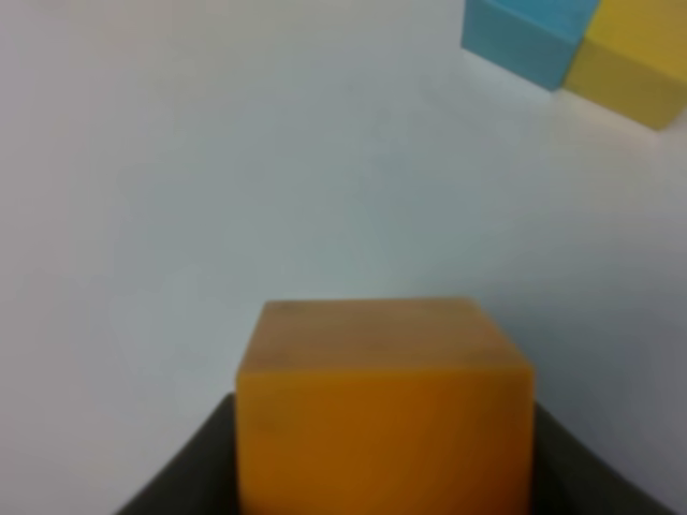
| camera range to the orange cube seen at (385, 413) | 9.1 cm |
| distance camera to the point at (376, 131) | 25.9 cm |
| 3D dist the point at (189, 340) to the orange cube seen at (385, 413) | 17.7 cm |
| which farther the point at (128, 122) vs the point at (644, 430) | the point at (128, 122) |
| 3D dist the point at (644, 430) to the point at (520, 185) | 16.6 cm |
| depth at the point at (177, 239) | 26.1 cm |
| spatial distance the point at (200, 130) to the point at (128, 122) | 3.0 cm |
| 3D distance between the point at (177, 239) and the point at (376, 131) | 9.0 cm |
